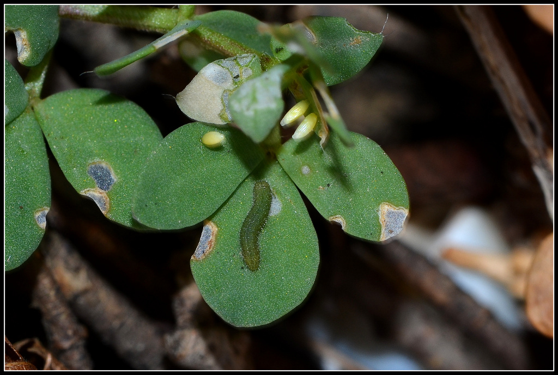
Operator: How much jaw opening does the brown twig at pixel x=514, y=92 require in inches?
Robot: 0.1 inches.
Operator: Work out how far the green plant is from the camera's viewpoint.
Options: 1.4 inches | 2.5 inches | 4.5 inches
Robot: 1.4 inches
